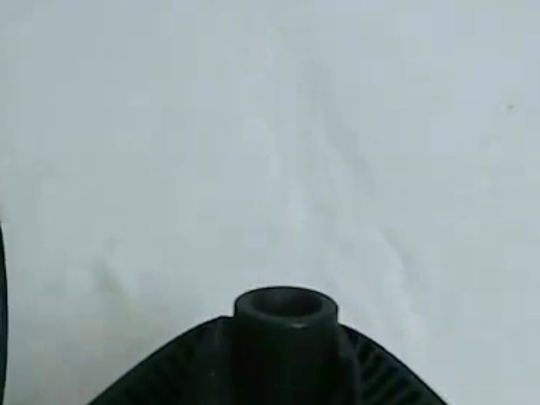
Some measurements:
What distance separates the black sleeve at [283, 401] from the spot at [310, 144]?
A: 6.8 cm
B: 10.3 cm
B
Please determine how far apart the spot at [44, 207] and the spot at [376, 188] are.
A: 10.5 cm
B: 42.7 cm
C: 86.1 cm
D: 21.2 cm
A
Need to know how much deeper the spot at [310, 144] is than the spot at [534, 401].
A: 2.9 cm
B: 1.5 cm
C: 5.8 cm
A
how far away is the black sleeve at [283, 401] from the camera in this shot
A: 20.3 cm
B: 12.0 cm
B
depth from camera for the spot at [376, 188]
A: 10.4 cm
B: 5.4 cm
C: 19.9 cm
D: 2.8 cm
C
